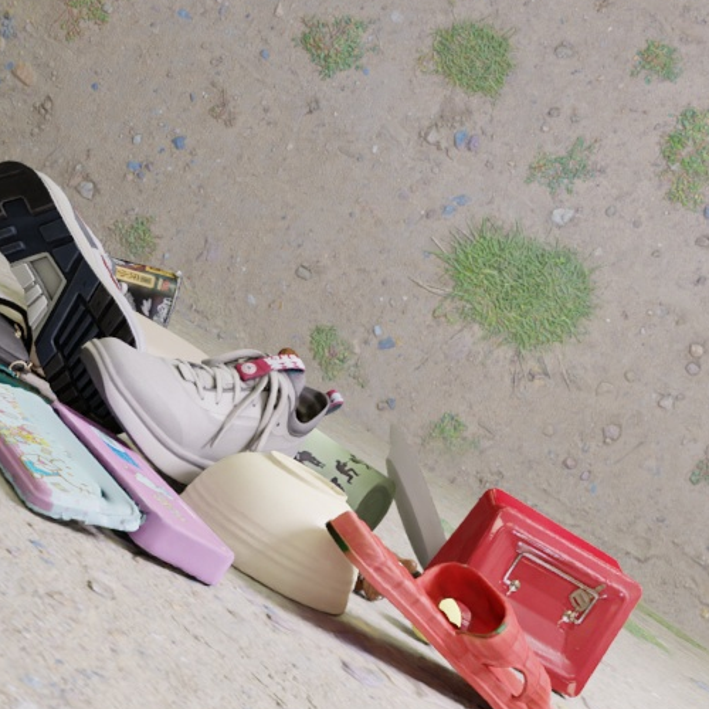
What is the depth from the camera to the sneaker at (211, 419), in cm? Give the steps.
Edge pixels: (89, 374), (341, 394)
True size parallel to the image plane ~ 19.8 cm
Apparent size = sqrt((341 - 89)**2 + (394 - 374)**2) = 253 px
Focal length ~ 1300 px
Distance = focal length * true size / apparent size = 1300 * 19.8 / 253 = 101.7 cm
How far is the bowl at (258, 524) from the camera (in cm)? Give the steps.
Edge pixels: (181, 493), (352, 595)
True size parallel to the image plane ~ 14.7 cm
Apparent size = sqrt((352 - 181)**2 + (595 - 493)**2) = 199 px
Distance = focal length * true size / apparent size = 1300 * 14.7 / 199 = 96.0 cm
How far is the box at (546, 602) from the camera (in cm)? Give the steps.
Edge pixels: (460, 522), (608, 649)
True size parallel to the image plane ~ 17.9 cm
Apparent size = sqrt((608 - 460)**2 + (649 - 522)**2) = 195 px
Distance = focal length * true size / apparent size = 1300 * 17.9 / 195 = 119.3 cm
